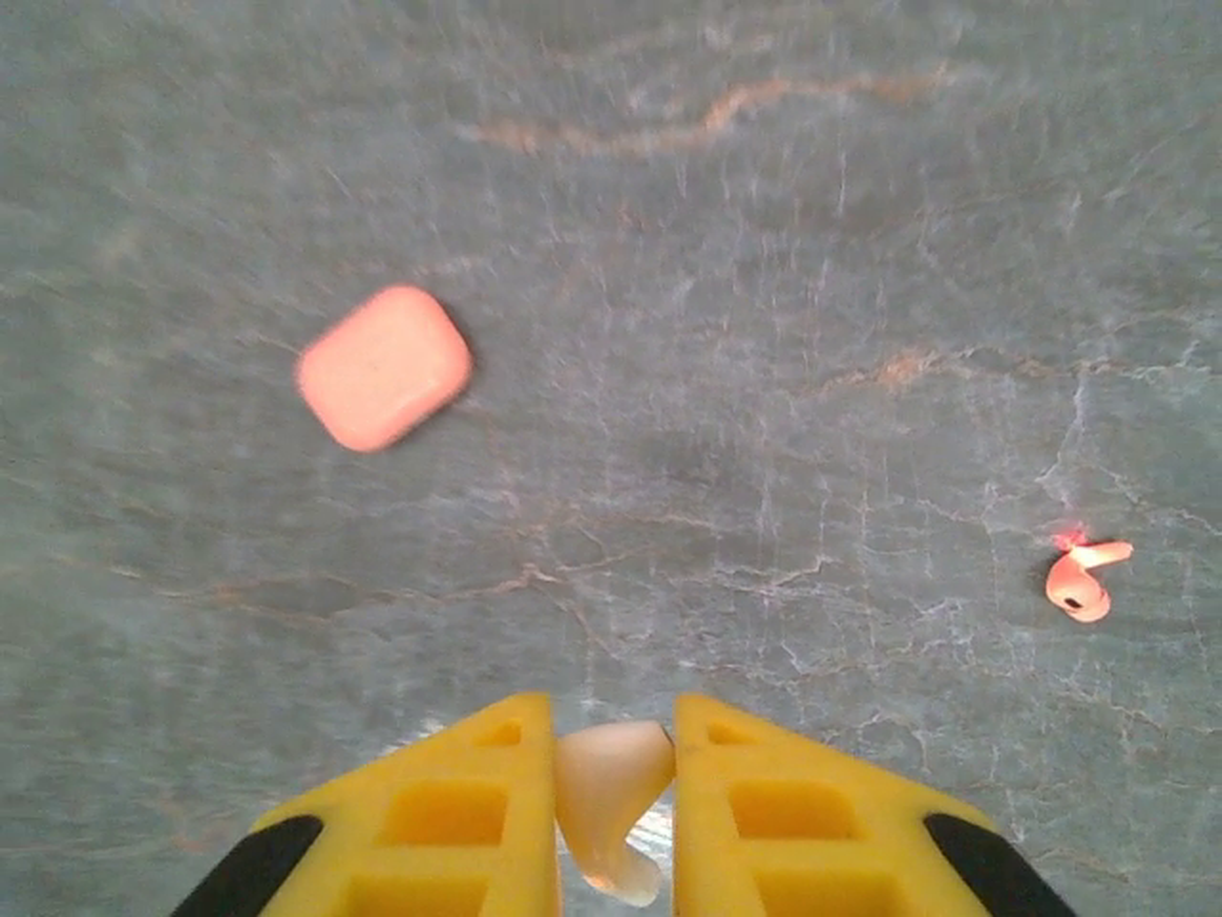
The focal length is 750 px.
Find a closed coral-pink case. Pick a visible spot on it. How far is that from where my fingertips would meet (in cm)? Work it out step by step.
Where the fingertips would meet: at (621, 733), depth ≈ 9.3 cm
Closed coral-pink case: at (384, 367), depth ≈ 26.3 cm
Forward = object depth - fingertip depth = 26.3 - 9.3 = 17.0 cm
Right of the fingertips ≈ -8.3 cm
Down from the fingertips ≈ -6.5 cm
Straight-line distance = √(forward² + right² + down²) = √(17.0² + (-8.3)² + (-6.5)²) = 20.0 cm
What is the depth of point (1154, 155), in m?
0.254
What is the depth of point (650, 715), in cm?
27.4
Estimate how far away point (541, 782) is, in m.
0.069
